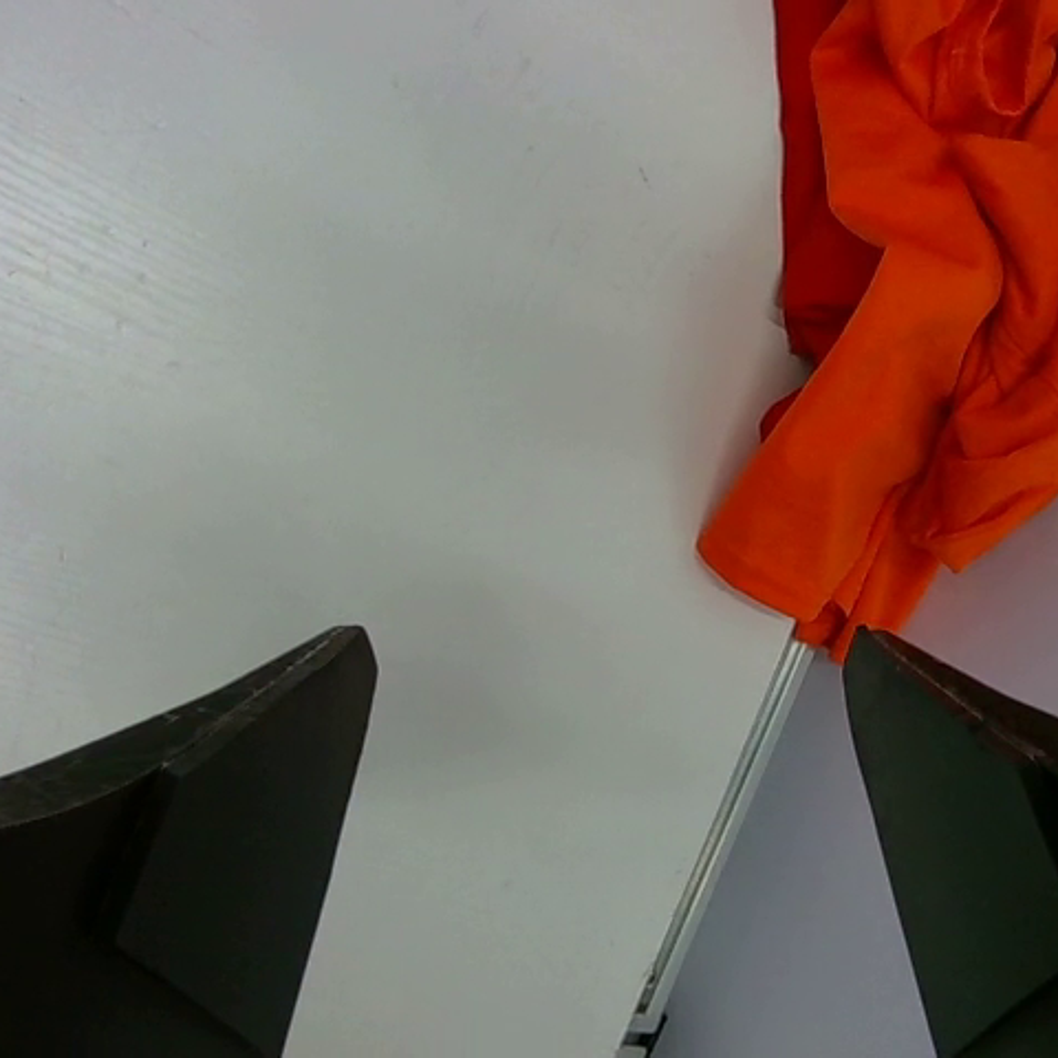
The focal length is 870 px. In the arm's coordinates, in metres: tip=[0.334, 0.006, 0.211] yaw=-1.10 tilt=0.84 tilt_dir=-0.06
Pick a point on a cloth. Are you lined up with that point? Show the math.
Cloth: at (995, 192)
Spot straight below the gripper: (340, 505)
Offset right in the picture: about 0.271 m
Offset up in the picture: about 0.126 m
Picture right, in the arm's axes = (cos(yaw), sin(yaw)) = (cos(-1.10), sin(-1.10)) = (0.454, -0.891)
Picture up, in the arm's axes = (-sin(yaw), cos(yaw)) = (0.891, 0.454)
Move = offset right * picture right + offset up * picture up = 0.271 * (0.454, -0.891) + 0.126 * (0.891, 0.454) = (0.235, -0.184) m
Goal = tip + move = (0.334, 0.006) + (0.235, -0.184) = (0.569, -0.178) m
Distance to move = sqrt(0.235^2 + (-0.184)^2) = 0.298 m
Lined up (within 0.02 m)? 0.298 >= 0.02, so no
